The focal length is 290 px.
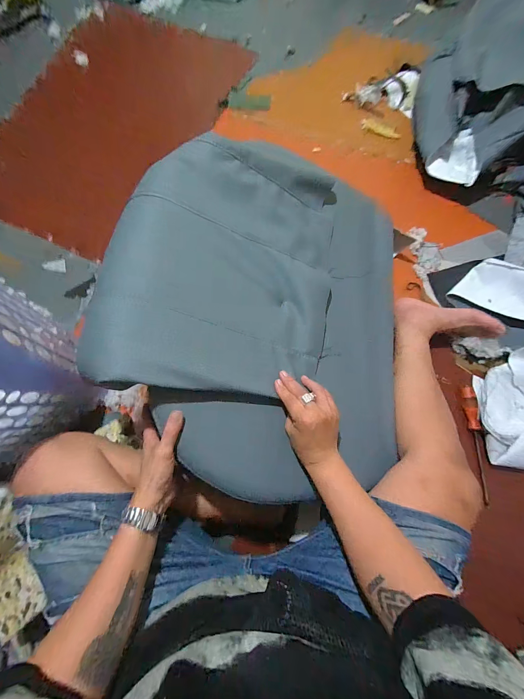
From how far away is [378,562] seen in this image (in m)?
0.354

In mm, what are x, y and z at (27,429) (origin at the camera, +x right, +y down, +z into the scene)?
(-439, 150, 543)

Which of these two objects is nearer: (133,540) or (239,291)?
(133,540)

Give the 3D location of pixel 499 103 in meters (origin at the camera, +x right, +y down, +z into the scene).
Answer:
(0.623, -0.645, 0.759)

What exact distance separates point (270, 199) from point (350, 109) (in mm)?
623

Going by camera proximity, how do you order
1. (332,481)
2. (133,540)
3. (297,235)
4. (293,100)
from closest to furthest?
(133,540) → (332,481) → (297,235) → (293,100)

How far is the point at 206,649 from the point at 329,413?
30.5 cm

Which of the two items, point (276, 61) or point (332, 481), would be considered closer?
point (332, 481)

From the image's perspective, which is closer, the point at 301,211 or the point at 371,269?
the point at 301,211

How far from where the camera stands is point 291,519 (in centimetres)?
63.2

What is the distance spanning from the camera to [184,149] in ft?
1.708

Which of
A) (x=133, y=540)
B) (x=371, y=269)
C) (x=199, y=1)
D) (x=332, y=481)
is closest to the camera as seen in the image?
(x=133, y=540)

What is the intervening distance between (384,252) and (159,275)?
52.5 centimetres

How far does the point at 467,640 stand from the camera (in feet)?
0.895

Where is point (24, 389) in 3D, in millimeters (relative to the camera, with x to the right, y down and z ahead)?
(-389, 66, 473)

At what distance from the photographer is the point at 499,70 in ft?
2.452

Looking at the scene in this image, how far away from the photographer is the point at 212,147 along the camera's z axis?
0.528 meters

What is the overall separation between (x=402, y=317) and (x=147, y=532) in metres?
0.684

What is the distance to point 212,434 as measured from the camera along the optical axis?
53.3 centimetres

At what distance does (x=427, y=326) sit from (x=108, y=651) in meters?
0.774

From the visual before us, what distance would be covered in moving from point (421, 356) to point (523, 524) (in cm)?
43.5

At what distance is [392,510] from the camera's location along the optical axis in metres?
0.453

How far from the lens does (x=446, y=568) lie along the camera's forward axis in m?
0.411
